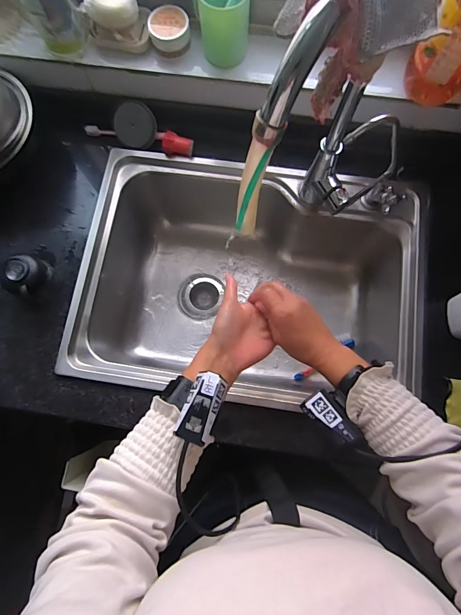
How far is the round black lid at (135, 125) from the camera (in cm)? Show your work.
Opposite edges: (135, 101), (135, 149)
Actual size ≈ 9.3 cm
Size in the image = 149 − 101 = 48 px
Focal length ≈ 340 px
Distance = focal length × actual size / size in the image = 340 × 9.3 / 48 = 65.9 cm
